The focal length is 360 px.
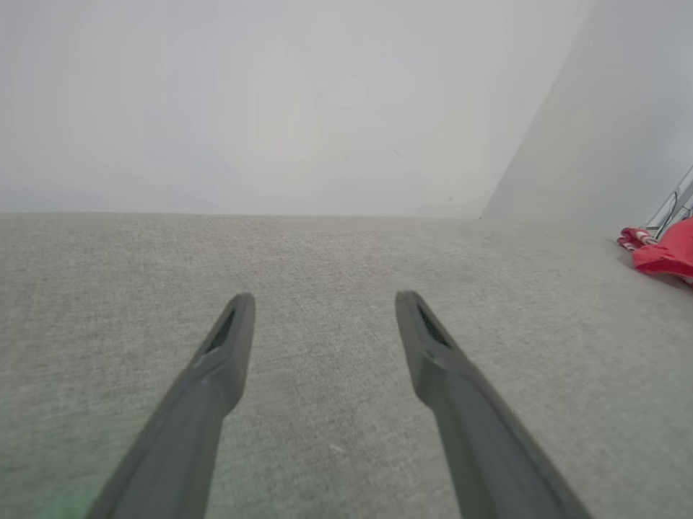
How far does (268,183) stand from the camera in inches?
16.75

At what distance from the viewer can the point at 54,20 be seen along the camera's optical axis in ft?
0.802

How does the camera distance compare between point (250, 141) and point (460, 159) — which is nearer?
point (250, 141)

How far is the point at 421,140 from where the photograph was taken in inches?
20.16

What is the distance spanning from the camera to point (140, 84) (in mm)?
302

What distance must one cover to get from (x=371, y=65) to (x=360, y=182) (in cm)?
15.0

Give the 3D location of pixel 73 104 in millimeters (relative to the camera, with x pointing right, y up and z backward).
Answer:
(-235, 135, -284)

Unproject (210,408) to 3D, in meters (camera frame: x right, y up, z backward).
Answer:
(-0.028, -0.030, -0.071)

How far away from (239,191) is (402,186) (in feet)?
0.825

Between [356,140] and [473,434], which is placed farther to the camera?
[356,140]

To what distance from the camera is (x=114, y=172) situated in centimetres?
33.2

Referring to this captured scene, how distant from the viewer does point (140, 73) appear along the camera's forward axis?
29.6 cm

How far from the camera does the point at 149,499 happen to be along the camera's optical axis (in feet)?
0.173

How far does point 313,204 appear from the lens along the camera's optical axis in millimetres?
477

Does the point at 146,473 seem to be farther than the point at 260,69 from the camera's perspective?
No

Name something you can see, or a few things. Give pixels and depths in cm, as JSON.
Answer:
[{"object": "pale wall", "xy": [227, 108], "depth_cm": 35.3}]

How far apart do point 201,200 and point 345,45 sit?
0.234 meters

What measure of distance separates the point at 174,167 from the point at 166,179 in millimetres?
16
